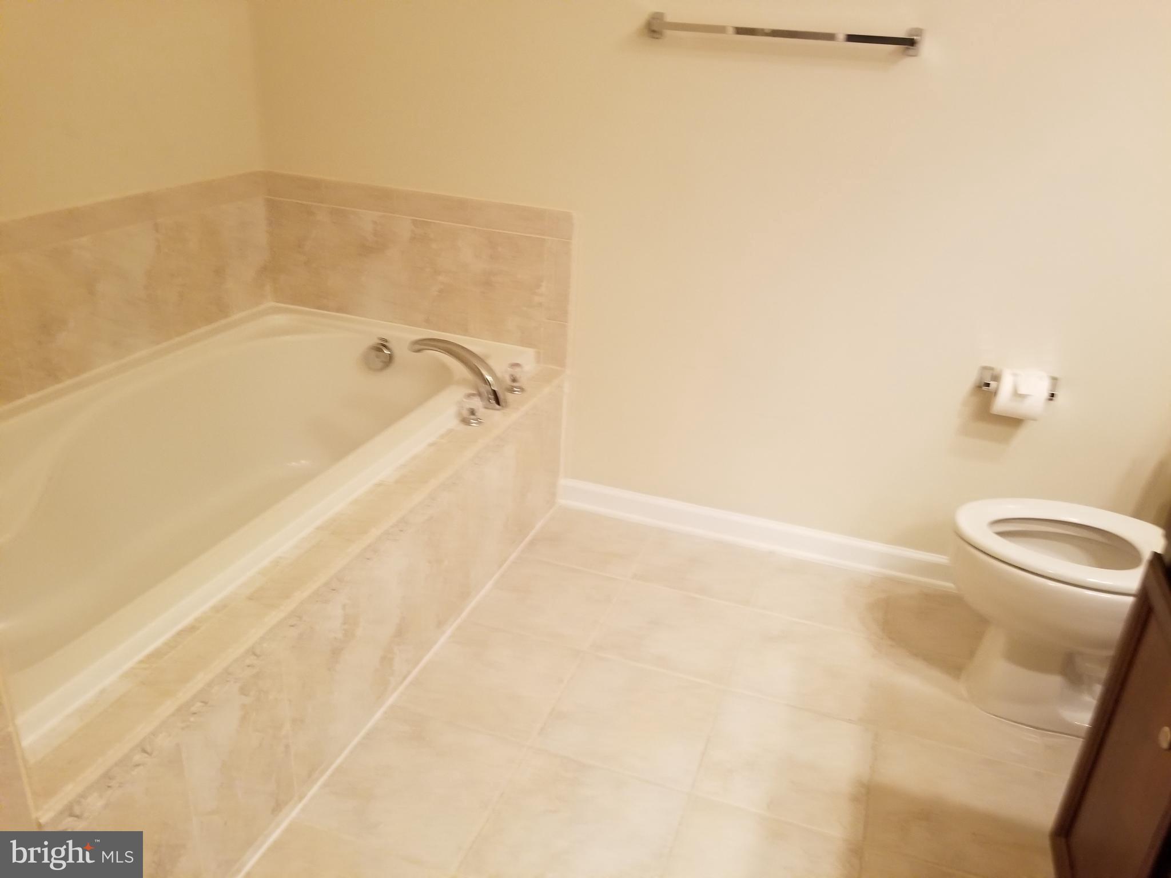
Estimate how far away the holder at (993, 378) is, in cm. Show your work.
Edges: (976, 377), (1057, 389)
Actual span ≈ 19.9 cm
Span in pixels = √((1057 − 976)² + (389 − 377)²) = 82 px
Focal length ≈ 880 px
Distance = focal length × actual span / span in pixels = 880 × 19.9 / 82 = 213.6 cm
